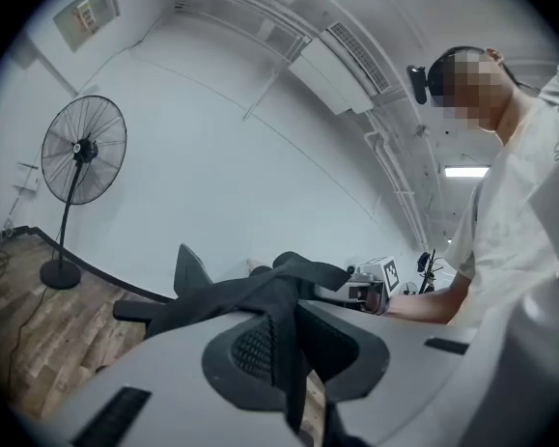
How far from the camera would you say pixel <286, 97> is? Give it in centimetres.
147.0 centimetres.
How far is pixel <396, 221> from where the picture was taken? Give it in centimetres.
304.5 centimetres.
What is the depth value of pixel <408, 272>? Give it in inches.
153.0 inches.
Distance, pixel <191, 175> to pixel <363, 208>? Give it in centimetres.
253.2 centimetres.
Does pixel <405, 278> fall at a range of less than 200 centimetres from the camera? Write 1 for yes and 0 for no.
0
